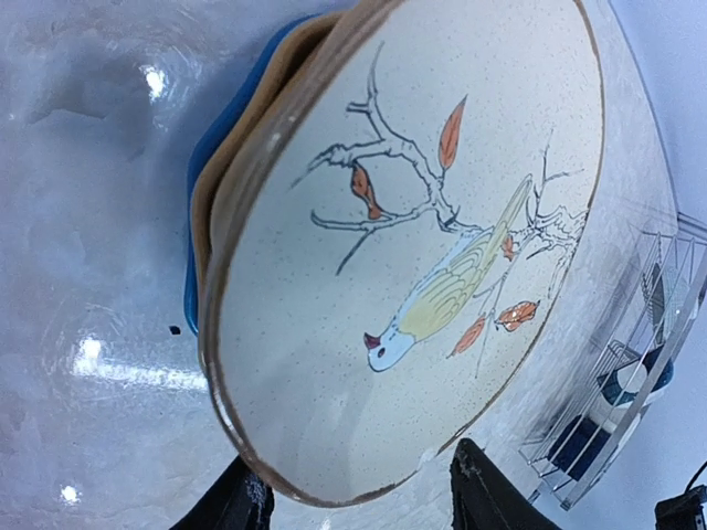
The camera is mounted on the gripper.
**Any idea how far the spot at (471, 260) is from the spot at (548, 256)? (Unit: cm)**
About 7.7 cm, straight-line.

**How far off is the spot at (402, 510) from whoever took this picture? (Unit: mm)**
341 mm, roughly.

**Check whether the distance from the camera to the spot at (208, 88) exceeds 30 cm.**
Nope

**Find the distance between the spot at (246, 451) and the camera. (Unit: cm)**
Around 7.8 cm.

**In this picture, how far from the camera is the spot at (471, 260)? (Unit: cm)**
I'd say 14.2 cm.

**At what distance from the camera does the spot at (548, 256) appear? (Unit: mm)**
The spot at (548, 256) sits about 191 mm away.

